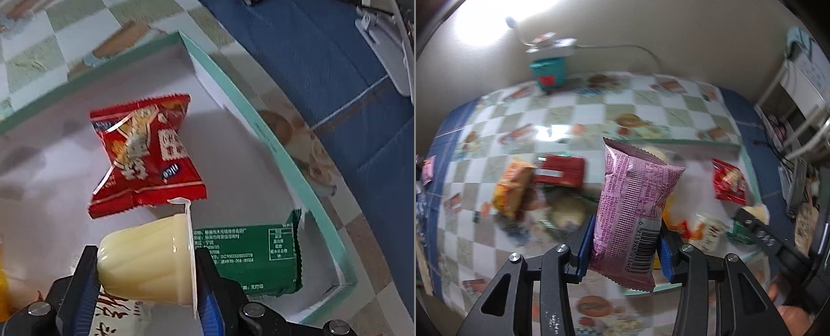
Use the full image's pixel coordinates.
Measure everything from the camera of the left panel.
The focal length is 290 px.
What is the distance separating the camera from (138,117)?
6.84 inches

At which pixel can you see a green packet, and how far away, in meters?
(252,261), 0.161 meters

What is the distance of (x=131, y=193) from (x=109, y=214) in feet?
0.063

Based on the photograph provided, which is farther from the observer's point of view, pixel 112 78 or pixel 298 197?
pixel 112 78

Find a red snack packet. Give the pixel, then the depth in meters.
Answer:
[145,154], 0.168 meters

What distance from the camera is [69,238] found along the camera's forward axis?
185 millimetres

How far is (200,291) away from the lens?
9.3cm

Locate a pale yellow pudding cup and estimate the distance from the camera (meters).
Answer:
[150,266], 0.096 meters

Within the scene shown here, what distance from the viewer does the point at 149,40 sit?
10.09 inches

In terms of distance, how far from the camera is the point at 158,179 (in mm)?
170

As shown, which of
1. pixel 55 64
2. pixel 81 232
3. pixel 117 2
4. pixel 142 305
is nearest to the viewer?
pixel 142 305

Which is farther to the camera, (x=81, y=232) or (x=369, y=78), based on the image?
(x=369, y=78)

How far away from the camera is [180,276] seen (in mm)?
94

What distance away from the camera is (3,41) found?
0.873ft

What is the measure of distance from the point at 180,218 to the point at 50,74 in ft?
0.729

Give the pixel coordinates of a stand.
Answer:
(383, 50)

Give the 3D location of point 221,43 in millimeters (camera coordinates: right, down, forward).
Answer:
(17, -116, 257)

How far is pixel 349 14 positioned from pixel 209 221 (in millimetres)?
301

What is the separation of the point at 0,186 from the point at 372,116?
0.330 meters

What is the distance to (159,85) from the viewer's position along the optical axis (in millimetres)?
235

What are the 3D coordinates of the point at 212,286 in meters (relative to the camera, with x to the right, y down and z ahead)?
(0.003, 0.037, 0.087)
